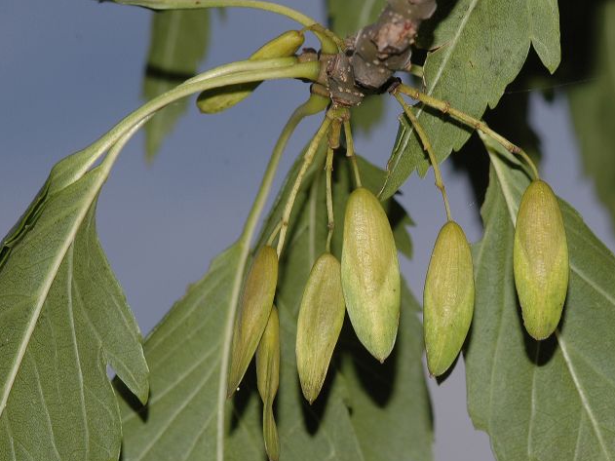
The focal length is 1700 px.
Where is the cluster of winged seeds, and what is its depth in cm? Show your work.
Location: (383, 290)
Endpoints: (234, 346), (564, 241)
Apparent size = √((564 − 234)² + (346 − 241)²) = 346 px
Physical size ≈ 4.4 cm
Depth = focal length × physical size ÷ apparent size = 1700 × 4.4 ÷ 346 = 21.6 cm
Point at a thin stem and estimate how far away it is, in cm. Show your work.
Location: (181, 92)
Endpoints: (57, 179), (316, 62)
Apparent size = √((316 − 57)² + (179 − 62)²) = 284 px
Physical size ≈ 4.0 cm
Depth = focal length × physical size ÷ apparent size = 1700 × 4.0 ÷ 284 = 23.9 cm
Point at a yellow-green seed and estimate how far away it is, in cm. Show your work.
Location: (371, 274)
Endpoints: (362, 188), (379, 360)
Apparent size = √((379 − 362)² + (360 − 188)²) = 173 px
Physical size ≈ 2.2 cm
Depth = focal length × physical size ÷ apparent size = 1700 × 2.2 ÷ 173 = 21.6 cm
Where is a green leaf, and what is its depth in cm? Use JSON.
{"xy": [571, 383], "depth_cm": 24.9}
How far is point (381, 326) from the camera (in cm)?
21.4
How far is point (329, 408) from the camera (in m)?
0.266
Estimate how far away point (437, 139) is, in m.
0.232
